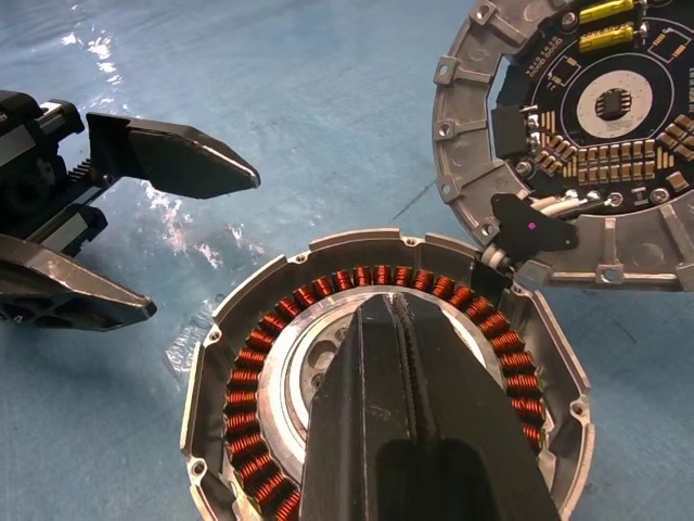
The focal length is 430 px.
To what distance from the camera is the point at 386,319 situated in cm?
8.9

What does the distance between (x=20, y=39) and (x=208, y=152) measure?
1.551ft

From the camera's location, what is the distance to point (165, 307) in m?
0.173

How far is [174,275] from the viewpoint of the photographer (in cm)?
18.5

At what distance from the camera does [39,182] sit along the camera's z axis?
16.0 cm

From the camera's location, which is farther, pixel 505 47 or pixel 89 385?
pixel 89 385

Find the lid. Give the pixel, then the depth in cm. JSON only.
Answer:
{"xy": [591, 121], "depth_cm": 10.7}

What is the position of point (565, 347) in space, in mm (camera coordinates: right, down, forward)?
(54, 21, 102)

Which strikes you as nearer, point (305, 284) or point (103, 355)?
point (305, 284)

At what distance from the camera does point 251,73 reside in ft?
1.062

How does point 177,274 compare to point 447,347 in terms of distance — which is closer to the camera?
point 447,347

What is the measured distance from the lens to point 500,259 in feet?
0.386

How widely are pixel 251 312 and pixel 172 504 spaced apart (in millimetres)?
59

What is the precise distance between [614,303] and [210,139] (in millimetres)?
158

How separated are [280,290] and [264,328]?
0.039 feet

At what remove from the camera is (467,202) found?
0.124m

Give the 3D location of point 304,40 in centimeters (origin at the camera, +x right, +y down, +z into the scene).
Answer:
(-3.0, -18.3, 35.4)

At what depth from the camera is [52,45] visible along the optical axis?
1.437 ft
